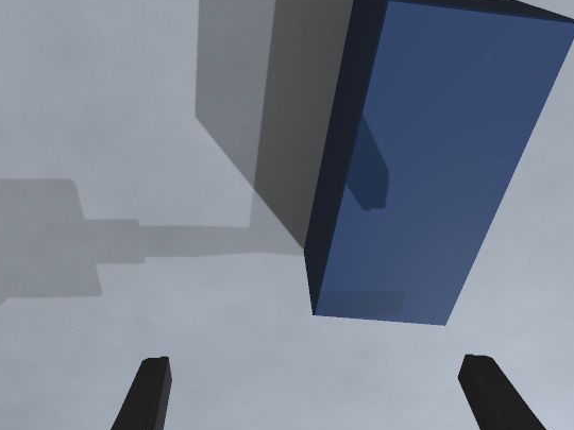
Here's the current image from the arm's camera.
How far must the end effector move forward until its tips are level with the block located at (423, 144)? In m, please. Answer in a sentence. Projected onto the approach axis, the distance from the fingertips to the block located at (423, 144) comes to 0.028 m.
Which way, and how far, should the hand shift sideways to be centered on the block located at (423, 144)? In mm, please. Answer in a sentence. To be in line with the block located at (423, 144), the fingertips should slide 29 mm to the right.
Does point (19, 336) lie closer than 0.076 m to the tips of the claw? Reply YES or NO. NO
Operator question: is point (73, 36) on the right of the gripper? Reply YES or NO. NO
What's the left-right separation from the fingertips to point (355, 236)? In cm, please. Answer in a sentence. The left/right gap between the gripper fingers and point (355, 236) measures 1.3 cm to the right.
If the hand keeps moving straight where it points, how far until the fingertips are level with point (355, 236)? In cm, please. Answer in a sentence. Moving straight along its axis, the tool tip reaches the level of point (355, 236) after 2.8 cm.
